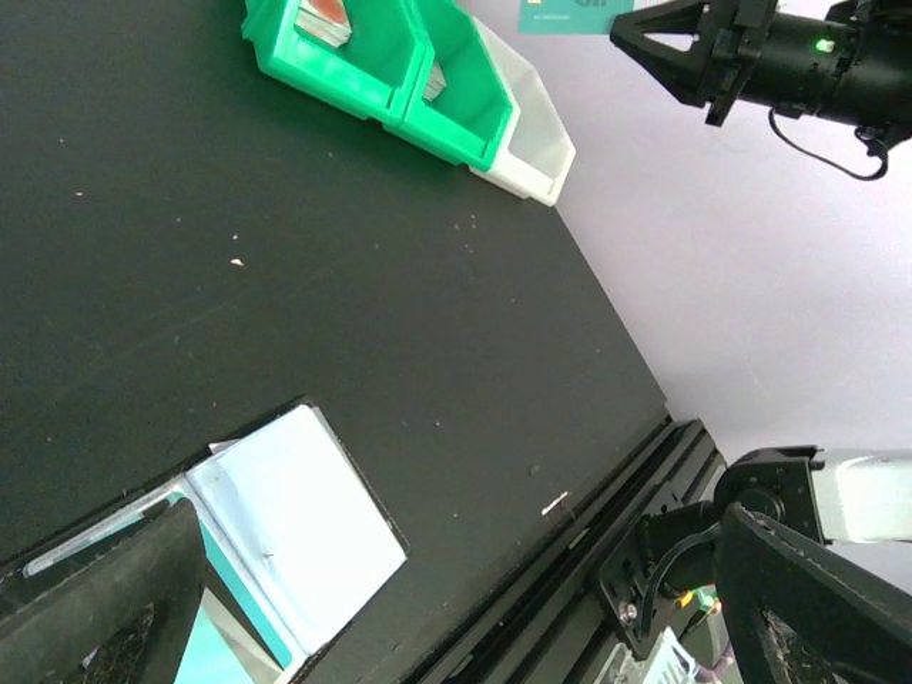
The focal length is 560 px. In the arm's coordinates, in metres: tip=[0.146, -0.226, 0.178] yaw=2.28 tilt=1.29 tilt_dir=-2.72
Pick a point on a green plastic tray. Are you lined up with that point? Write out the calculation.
Green plastic tray: at (365, 77)
Spot straight below the gripper: (112, 681)
Error right in the picture ≈ 0.009 m
Error up in the picture ≈ 0.406 m
Picture right, in the arm's axes = (cos(yaw), sin(yaw)) = (cos(2.28), sin(2.28)) = (-0.651, 0.759)
Picture up, in the arm's axes = (-sin(yaw), cos(yaw)) = (-0.759, -0.651)
Move = error right × picture right + error up × picture up = 0.009 × (-0.651, 0.759) + 0.406 × (-0.759, -0.651) = (-0.314, -0.257) m
New position = tip + move = (0.146, -0.226) + (-0.314, -0.257) = (-0.168, -0.483) m
Distance to move = √((-0.314)² + (-0.257)²) = 0.406 m
Lined up (within 0.02 m)? 0.406 ≥ 0.02, so no
